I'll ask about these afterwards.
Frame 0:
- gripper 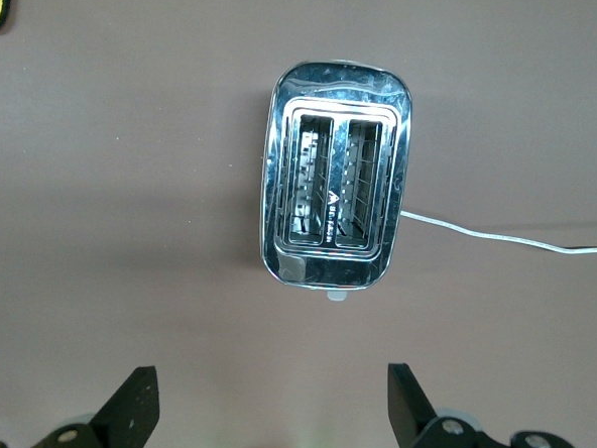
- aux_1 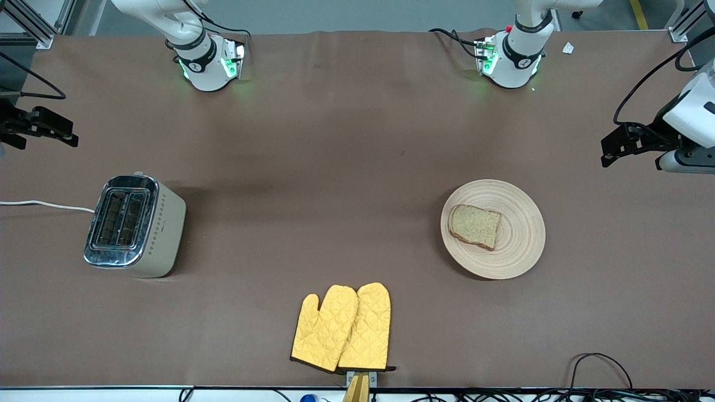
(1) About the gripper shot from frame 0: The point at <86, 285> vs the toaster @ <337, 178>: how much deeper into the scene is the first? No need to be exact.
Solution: 8 inches.
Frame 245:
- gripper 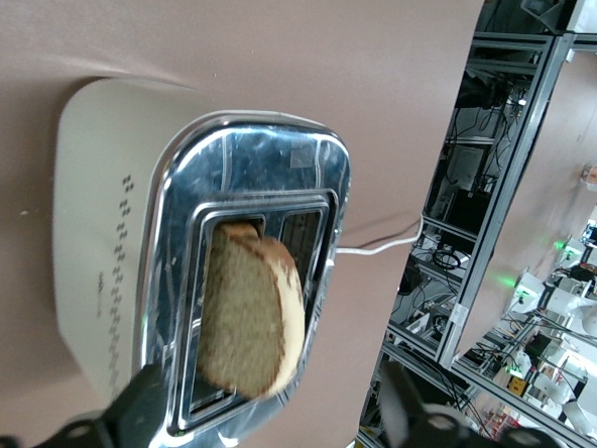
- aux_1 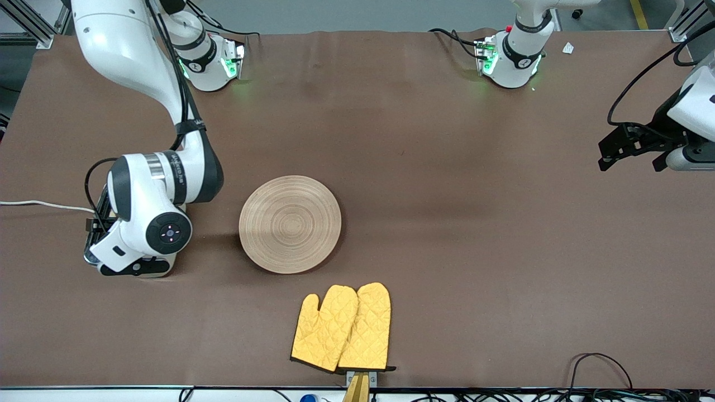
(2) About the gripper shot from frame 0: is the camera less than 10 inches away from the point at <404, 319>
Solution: Nope.
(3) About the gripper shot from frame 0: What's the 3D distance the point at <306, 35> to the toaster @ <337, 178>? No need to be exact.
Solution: 10 inches.
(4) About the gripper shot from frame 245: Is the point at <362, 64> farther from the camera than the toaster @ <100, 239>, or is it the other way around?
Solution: The point at <362, 64>.
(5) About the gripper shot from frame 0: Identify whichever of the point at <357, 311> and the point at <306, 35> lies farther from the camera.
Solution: The point at <357, 311>.
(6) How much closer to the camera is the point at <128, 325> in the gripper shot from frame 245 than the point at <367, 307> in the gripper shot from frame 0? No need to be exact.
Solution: 17 inches.
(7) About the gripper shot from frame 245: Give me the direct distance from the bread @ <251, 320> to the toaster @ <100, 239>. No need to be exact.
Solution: 4 inches.
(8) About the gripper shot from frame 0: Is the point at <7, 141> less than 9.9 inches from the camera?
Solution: Nope.
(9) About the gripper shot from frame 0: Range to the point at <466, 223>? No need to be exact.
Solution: 24 inches.
